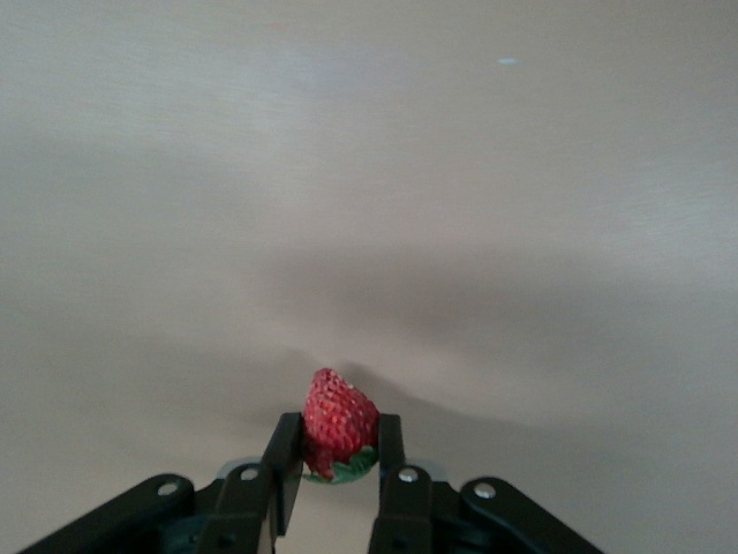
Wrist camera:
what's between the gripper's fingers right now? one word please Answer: strawberry
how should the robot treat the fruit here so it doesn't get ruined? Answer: keep the squeeze light and move slowly, since it could bruise or squash easily.
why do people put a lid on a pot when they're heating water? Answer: the lid traps heat and steam so the water boils faster.
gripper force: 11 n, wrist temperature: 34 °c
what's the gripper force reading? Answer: the gripper force is 11 n.
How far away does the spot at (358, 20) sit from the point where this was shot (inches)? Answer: 6.3 inches
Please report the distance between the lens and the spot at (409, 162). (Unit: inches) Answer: 6.5 inches
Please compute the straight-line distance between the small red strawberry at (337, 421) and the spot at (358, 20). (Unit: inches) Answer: 5.6 inches
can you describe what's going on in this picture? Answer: a black two-fingered gripper reaches in from the bottom edge with a red strawberry between its fingertips. behind it is a plain, pale greyish-beige surface with soft shadows and a small bluish-white spot near the top right.
